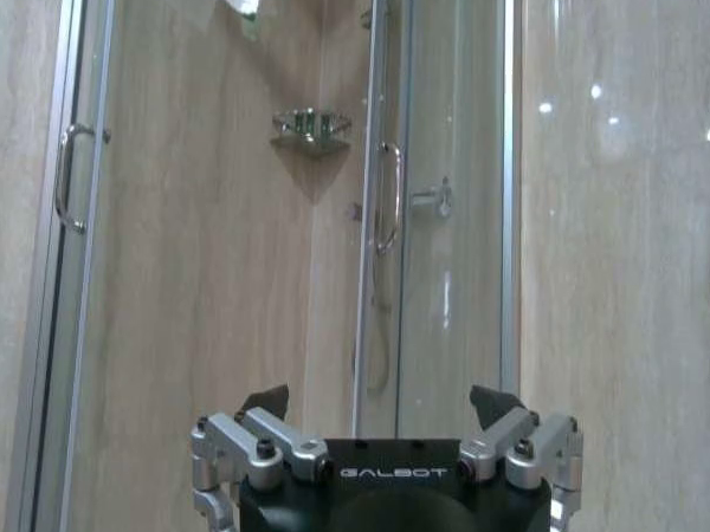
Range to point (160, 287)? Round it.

117cm.

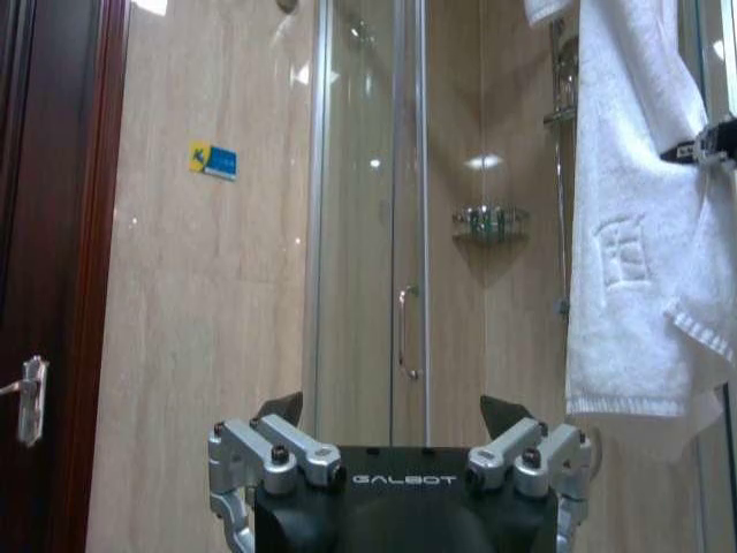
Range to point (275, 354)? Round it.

107cm.

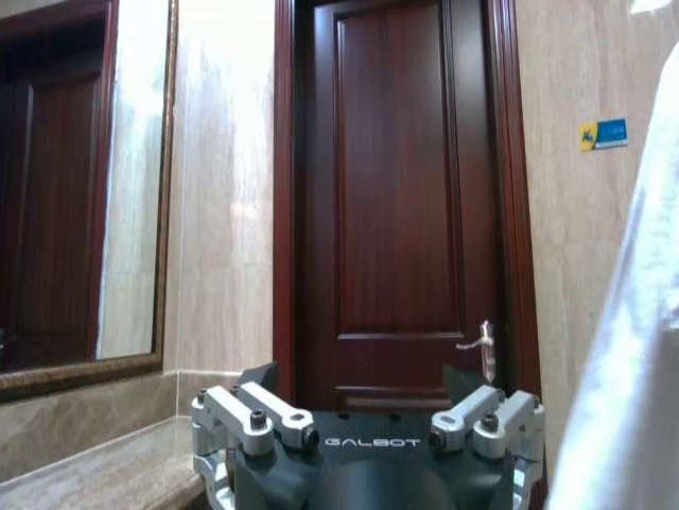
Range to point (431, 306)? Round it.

117cm.

